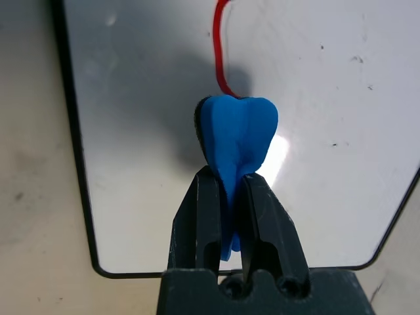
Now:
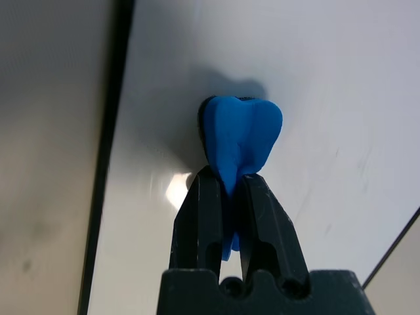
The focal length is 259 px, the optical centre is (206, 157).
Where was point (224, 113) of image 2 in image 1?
moved
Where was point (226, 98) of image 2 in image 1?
moved
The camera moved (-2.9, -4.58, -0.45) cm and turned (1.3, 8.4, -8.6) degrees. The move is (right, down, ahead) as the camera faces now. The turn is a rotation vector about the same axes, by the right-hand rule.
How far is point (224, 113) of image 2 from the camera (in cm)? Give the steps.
In image 1: it moved, so can't triangulate
Estimated depth ~ 10.4 cm
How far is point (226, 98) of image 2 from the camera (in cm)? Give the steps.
In image 1: it moved, so can't triangulate
Estimated depth ~ 10.3 cm
